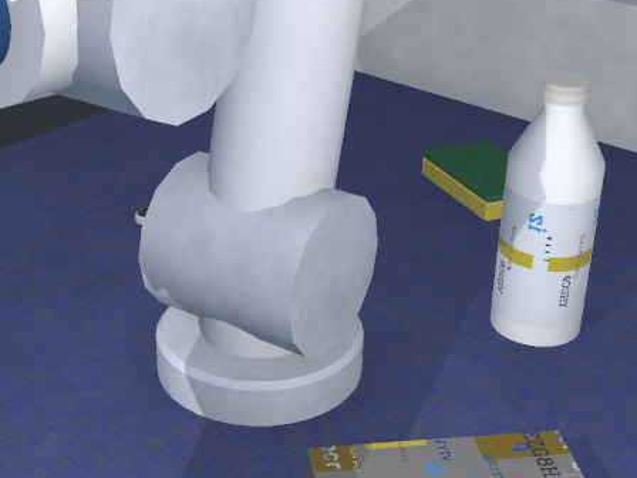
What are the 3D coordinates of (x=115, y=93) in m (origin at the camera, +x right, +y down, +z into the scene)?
(-0.086, -0.062, 0.475)

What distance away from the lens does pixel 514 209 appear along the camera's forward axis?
0.772m

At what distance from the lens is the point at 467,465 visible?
2.144 ft

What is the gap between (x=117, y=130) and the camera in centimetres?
113.5

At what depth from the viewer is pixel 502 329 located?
0.814 metres

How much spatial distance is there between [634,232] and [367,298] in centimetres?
25.8

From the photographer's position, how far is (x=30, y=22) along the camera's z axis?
1.469 feet

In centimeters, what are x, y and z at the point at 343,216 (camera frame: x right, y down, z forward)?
(1.5, -1.3, 68.9)

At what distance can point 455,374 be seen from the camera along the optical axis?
30.34 inches

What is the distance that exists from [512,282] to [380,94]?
48.9 centimetres

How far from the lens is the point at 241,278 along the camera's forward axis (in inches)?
26.59

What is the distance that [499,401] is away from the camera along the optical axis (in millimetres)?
745

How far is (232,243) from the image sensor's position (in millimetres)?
677

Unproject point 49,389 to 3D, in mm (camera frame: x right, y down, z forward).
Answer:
(-179, 99, 743)
